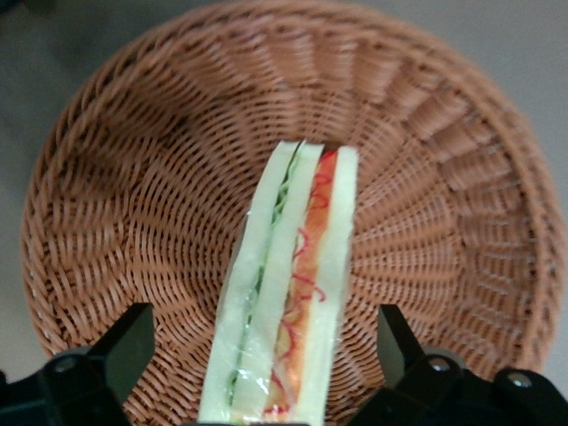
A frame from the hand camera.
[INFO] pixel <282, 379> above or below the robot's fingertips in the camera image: below
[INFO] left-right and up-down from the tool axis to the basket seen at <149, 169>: left by 8 centimetres; up by 5 centimetres
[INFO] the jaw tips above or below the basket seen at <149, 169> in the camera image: below
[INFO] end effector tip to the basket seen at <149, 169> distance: 13 centimetres
